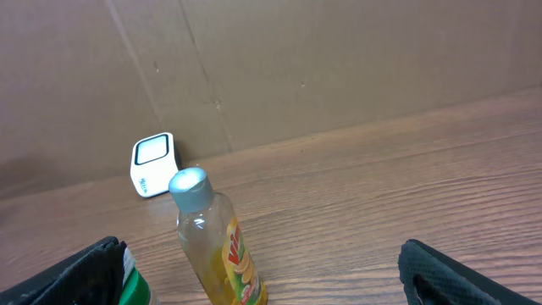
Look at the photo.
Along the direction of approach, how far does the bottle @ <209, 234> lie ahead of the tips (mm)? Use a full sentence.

Only counting the approach direction, the bottle @ <209, 234> is forward of the fingertip plane by 99 mm.

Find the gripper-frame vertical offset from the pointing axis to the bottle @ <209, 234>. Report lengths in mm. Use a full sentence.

The up/down offset of the bottle @ <209, 234> from the tool axis, in the gripper's own frame, is 80 mm down.

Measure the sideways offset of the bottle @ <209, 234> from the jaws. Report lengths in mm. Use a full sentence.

The side-to-side move that centers the gripper on the bottle @ <209, 234> is 48 mm left.

